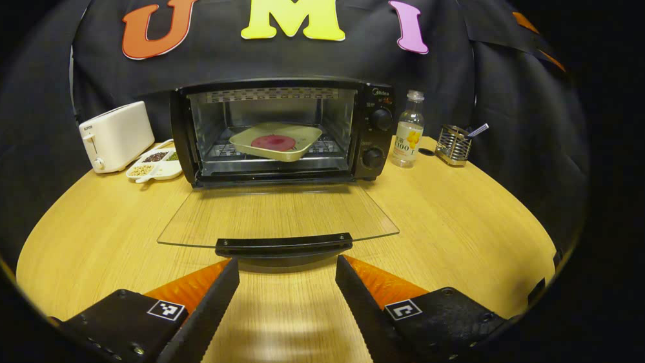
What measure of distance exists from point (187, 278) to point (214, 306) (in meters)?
0.028

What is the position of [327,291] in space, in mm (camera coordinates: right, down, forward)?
(10, 125, 181)

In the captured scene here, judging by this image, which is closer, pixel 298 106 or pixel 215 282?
pixel 215 282

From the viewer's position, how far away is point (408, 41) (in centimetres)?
53.5

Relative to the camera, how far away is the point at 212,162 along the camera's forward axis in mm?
303

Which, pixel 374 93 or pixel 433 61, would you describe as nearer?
pixel 374 93

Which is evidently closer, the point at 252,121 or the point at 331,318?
the point at 331,318

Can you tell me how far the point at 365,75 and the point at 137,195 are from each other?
719 millimetres

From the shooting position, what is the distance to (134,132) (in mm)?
353

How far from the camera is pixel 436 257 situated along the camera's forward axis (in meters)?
0.220

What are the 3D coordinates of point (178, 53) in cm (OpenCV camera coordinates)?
(-41.1, -44.2, 38.7)

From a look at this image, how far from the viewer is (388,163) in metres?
0.435

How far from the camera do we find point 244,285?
0.174 metres

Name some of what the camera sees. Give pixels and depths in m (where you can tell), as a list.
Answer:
- wooden table [461, 221]: 0.281 m
- small bottle [408, 129]: 0.376 m
- wire utensil holder [453, 144]
- white toaster [115, 135]
- electric oven [279, 131]: 0.381 m

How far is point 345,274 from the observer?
0.127m

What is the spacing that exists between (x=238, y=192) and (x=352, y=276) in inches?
10.09

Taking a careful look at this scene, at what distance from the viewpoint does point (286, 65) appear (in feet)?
1.684

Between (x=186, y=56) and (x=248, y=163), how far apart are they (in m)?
0.486
